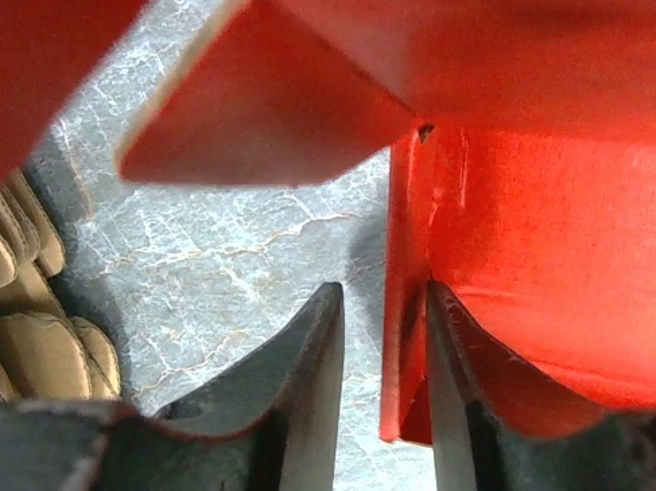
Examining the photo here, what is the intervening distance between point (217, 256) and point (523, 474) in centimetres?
13.4

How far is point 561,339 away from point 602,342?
0.034 ft

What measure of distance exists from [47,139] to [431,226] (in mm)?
112

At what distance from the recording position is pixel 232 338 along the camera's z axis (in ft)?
0.60

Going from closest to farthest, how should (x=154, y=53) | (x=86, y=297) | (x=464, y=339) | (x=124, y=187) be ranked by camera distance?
(x=464, y=339)
(x=154, y=53)
(x=124, y=187)
(x=86, y=297)

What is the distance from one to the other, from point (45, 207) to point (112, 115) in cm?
4.3

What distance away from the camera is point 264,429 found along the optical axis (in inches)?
2.60

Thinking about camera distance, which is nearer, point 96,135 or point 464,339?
point 464,339

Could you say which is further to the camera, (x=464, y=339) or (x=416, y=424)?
(x=416, y=424)

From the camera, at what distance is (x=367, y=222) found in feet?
0.50

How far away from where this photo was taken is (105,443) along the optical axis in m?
0.04

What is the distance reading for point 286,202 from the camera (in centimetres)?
15.7

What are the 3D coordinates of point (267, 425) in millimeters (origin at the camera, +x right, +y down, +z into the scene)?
(-7, 20, 67)

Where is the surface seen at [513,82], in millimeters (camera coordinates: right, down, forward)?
(31, -27, 94)

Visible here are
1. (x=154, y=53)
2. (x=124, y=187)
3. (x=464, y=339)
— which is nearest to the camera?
(x=464, y=339)

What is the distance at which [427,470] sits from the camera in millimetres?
182

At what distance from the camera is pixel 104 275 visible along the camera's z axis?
0.621ft

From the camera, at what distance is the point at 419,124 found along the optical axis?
5.17 inches

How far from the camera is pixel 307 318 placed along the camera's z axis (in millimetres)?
119

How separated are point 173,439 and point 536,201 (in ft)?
0.37

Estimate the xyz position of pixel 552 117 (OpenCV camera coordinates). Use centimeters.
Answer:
(4.5, -2.6, 11.3)

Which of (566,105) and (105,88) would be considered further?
(105,88)

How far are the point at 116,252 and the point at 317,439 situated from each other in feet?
0.37
